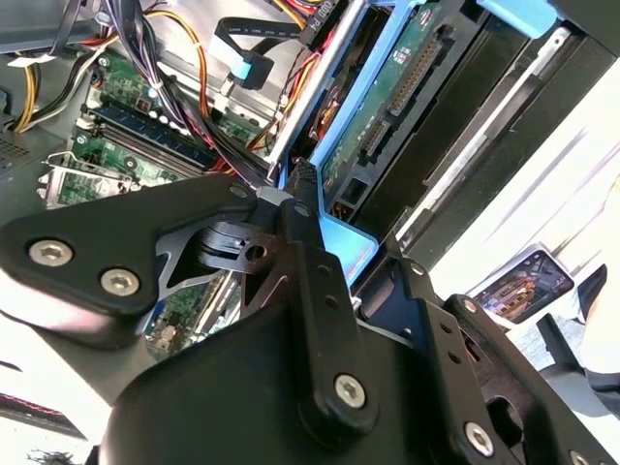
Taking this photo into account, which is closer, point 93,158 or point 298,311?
point 298,311

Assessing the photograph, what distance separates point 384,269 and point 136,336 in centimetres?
8.3

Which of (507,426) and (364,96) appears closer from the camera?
(507,426)

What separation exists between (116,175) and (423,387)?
342mm

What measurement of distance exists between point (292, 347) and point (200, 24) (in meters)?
0.308

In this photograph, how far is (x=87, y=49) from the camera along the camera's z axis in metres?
0.294

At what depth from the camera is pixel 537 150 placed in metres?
0.176

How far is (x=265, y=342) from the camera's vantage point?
0.071 m

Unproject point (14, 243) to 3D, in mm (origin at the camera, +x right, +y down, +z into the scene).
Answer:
(-48, 2, 62)

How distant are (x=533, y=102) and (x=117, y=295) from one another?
17.8 centimetres

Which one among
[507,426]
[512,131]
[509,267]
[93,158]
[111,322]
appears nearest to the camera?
[111,322]

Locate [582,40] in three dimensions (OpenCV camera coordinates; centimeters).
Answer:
(11.2, -7.8, 15.5)

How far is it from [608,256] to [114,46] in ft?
1.726

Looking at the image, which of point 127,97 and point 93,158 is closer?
point 127,97

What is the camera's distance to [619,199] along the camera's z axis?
37.1 cm

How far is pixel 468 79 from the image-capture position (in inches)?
4.99

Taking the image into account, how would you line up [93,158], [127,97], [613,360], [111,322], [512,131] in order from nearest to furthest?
[111,322] < [512,131] < [127,97] < [93,158] < [613,360]

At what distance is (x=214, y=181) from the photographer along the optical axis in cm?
10.9

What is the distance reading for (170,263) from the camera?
9.1 cm

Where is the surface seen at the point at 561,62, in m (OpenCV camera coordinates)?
(0.106, -0.071, 0.159)

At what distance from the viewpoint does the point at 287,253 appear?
96mm

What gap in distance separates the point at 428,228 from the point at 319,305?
135 millimetres

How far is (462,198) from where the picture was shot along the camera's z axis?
188 mm
